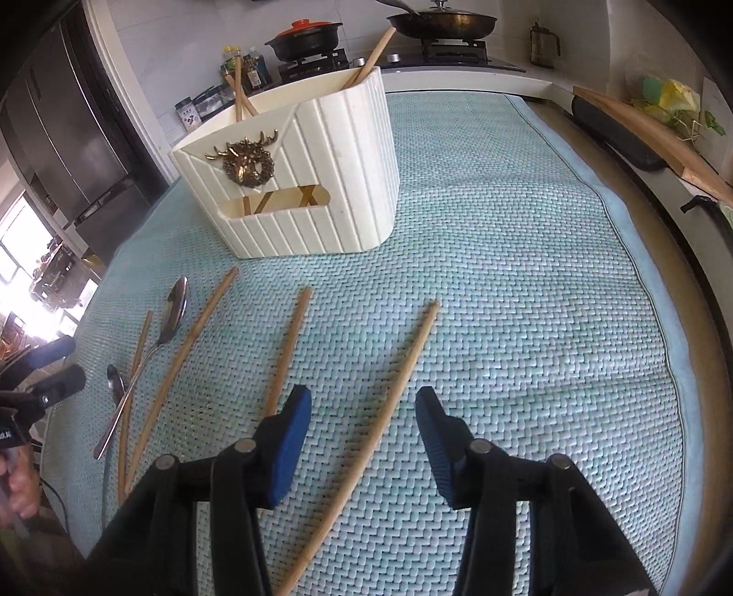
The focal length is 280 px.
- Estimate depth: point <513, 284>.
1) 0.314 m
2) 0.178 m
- 2)
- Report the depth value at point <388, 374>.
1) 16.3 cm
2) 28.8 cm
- 1)
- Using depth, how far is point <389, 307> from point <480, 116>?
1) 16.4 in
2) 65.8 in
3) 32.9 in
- 1)
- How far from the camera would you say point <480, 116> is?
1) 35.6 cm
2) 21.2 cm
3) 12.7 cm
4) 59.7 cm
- 1)
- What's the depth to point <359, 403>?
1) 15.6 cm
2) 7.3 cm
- 1)
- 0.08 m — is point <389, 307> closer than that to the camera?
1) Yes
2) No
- 2)
